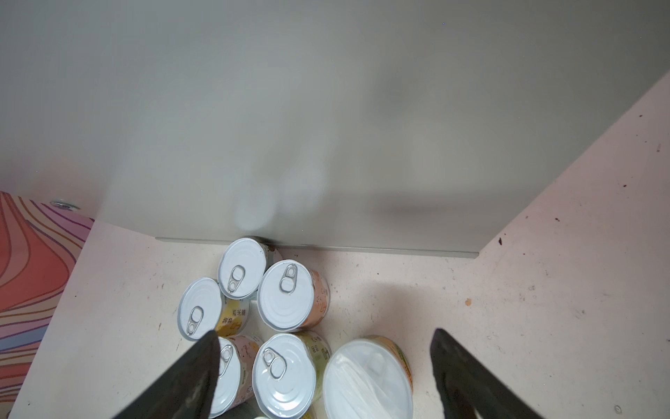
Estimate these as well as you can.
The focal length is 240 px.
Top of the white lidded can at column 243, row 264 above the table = 6.2cm.
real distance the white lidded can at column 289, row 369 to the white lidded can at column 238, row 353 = 6.7cm.
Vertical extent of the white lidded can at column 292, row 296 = 6.2cm.
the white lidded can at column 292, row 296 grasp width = 8.9cm.
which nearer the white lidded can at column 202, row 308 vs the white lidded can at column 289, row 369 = The white lidded can at column 289, row 369.
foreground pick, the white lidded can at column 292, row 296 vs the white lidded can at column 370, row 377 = The white lidded can at column 370, row 377.
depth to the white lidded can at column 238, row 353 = 27.4cm.
